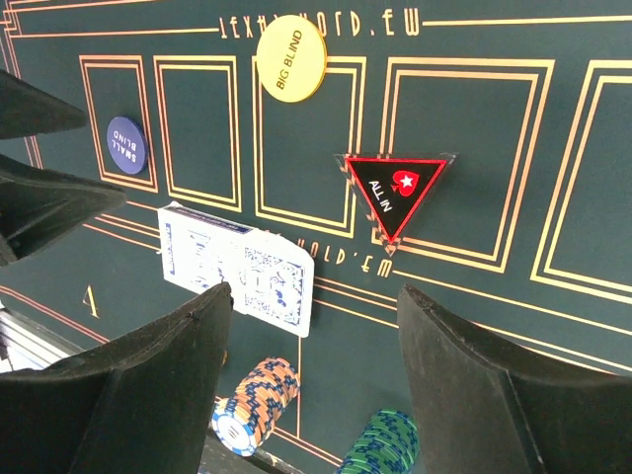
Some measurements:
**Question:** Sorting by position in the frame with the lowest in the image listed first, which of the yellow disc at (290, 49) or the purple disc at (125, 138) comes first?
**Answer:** the purple disc

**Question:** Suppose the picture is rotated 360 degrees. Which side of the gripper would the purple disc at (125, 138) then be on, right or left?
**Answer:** left

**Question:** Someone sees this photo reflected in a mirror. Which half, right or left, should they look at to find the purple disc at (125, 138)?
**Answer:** right

